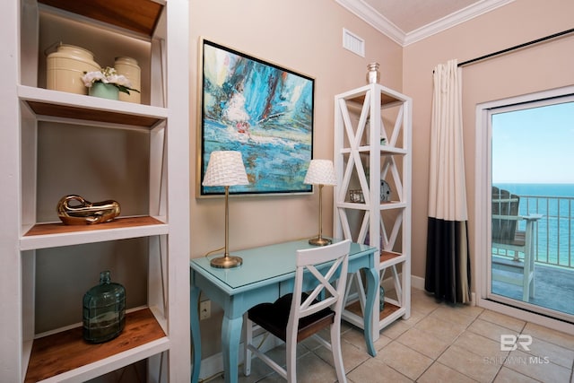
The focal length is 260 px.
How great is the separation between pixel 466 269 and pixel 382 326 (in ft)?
3.71

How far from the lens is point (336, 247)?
1386 millimetres

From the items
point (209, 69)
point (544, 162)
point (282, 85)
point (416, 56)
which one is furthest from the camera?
point (416, 56)

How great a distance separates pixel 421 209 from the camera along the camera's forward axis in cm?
305

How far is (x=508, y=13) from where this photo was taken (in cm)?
241

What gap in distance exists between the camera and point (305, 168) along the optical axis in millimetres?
2160

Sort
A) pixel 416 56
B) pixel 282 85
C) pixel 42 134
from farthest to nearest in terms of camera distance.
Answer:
1. pixel 416 56
2. pixel 282 85
3. pixel 42 134

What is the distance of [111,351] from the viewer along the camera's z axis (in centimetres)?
103

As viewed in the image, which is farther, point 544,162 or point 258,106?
point 544,162

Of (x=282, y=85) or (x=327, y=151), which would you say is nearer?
(x=282, y=85)

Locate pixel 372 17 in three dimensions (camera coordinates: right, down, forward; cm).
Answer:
(87, -177, 269)

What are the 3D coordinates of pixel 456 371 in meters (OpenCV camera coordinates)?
(1.11, 1.18, 1.73)

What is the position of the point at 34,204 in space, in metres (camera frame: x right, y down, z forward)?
(-1.04, 0.06, 1.09)

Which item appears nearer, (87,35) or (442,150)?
(87,35)

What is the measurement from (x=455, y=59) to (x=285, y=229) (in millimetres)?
2459

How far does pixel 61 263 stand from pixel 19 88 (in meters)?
0.77

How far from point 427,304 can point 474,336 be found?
0.57 metres

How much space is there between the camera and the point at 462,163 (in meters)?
2.64

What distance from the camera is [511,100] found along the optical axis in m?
2.43

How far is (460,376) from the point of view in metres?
1.69

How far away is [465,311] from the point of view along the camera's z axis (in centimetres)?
254

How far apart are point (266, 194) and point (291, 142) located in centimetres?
47

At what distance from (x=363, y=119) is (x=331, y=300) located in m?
1.47
